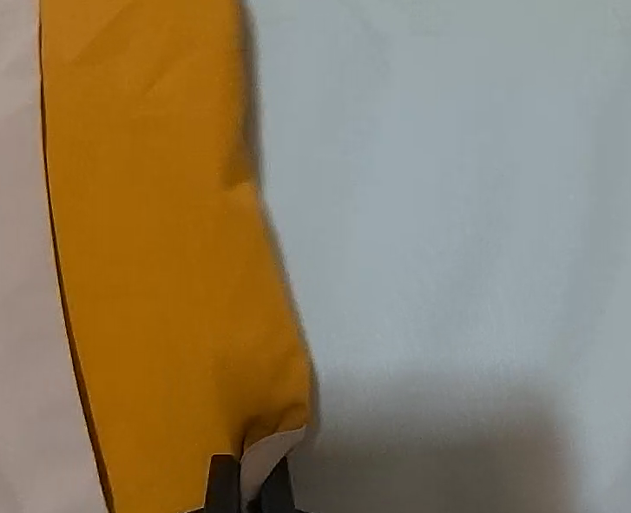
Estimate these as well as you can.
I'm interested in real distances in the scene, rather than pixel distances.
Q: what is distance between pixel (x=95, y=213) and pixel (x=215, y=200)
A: 3.2cm.
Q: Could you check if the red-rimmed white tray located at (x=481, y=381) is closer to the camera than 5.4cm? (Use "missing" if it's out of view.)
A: missing
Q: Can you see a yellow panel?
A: Yes.
